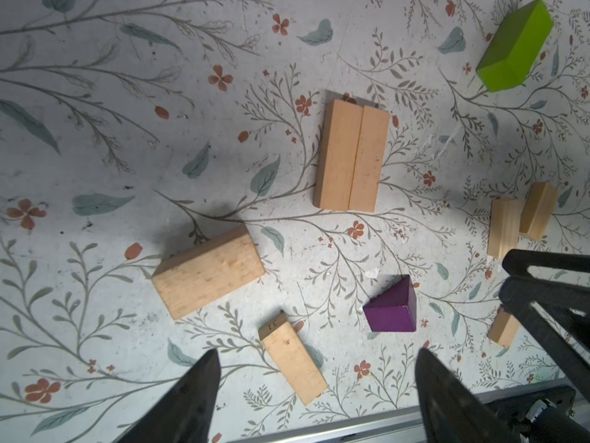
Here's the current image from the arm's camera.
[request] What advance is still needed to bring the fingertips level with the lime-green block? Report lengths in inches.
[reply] 7.5
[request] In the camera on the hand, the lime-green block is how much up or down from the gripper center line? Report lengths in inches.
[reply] 4.6 up
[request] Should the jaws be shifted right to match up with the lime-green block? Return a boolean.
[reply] true
